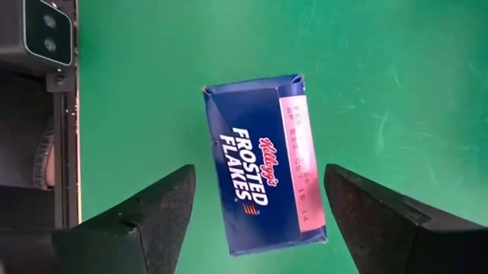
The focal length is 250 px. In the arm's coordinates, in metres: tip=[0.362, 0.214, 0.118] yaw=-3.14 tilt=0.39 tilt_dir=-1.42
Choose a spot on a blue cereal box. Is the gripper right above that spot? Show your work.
Blue cereal box: pixel (263, 151)
Where the gripper would land: (267, 178)
Gap right in the picture ≈ -0.002 m
Gap up in the picture ≈ 0.013 m
Picture right, in the arm's axes = (cos(yaw), sin(yaw)) = (cos(-3.14), sin(-3.14)) = (-1.000, -0.002)
Picture up, in the arm's axes = (-sin(yaw), cos(yaw)) = (0.002, -1.000)
Move = gap right × picture right + gap up × picture up = -0.002 × (-1.000, -0.002) + 0.013 × (0.002, -1.000) = (0.002, -0.013) m
Target = tip + move = (0.362, 0.214) + (0.002, -0.013) = (0.364, 0.201) m
Distance to move = √(0.002² + (-0.013)²) = 0.013 m
Lined up (within 0.02 m)? 0.013 < 0.02, so yes
